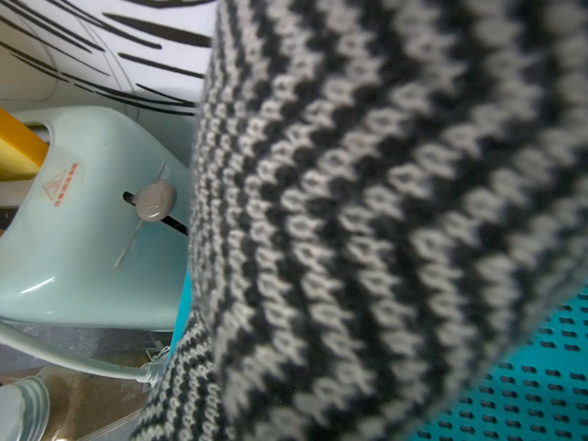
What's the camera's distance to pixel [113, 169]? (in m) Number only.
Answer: 0.142
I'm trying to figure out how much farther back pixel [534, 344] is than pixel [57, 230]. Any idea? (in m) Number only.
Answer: 0.068
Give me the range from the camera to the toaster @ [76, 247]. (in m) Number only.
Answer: 0.128
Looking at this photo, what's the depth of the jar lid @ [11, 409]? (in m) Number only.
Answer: 0.151
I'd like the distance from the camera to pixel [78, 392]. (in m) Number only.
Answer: 0.178
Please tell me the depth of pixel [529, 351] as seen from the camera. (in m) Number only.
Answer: 0.193
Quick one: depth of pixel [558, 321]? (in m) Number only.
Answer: 0.195
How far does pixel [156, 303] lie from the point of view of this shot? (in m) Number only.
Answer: 0.182
